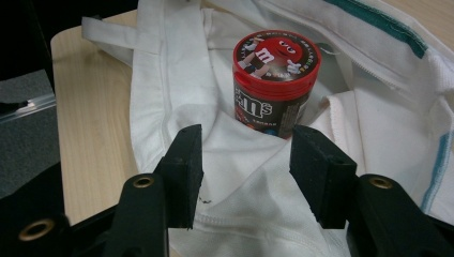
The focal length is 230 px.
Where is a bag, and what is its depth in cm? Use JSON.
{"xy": [379, 107], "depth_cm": 17.0}
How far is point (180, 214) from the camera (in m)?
0.075
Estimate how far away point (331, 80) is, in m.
0.253
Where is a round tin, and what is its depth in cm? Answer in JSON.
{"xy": [276, 56], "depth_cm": 16.7}
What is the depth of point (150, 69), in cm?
23.8
